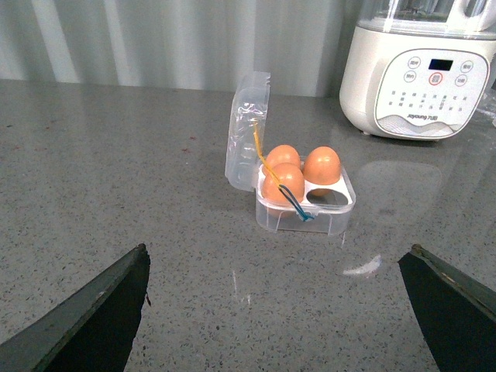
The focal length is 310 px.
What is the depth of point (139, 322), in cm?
9.3
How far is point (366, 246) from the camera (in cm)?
30.5
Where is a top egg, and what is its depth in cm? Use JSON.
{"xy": [322, 163], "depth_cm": 33.3}
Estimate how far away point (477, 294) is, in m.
0.075
